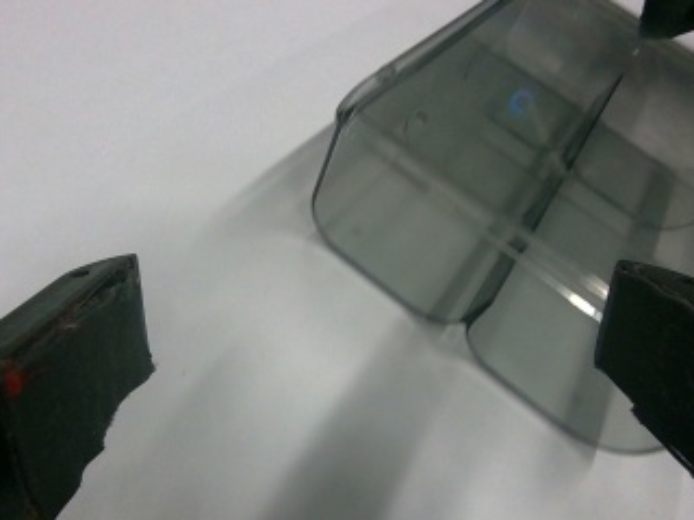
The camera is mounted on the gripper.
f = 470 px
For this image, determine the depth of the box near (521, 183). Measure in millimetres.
208
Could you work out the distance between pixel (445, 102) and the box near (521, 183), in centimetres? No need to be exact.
5
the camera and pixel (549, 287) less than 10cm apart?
No
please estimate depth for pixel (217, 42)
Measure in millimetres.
199
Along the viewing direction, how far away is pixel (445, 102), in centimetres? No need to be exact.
22
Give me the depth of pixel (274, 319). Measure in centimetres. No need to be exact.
14
